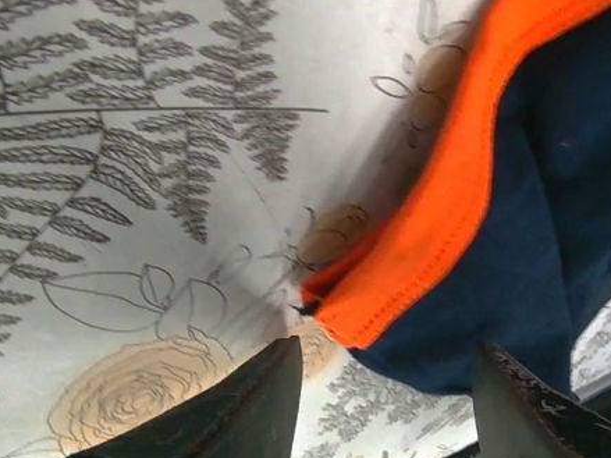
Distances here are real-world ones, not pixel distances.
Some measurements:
The direct distance between the spot at pixel <560, 163> and the spot at pixel <519, 18> works out to 4.4 cm.
The spot at pixel <471, 151> has a depth from the camera of 12.3 cm.
The camera depth at the spot at pixel <95, 383> is 12.9 cm.
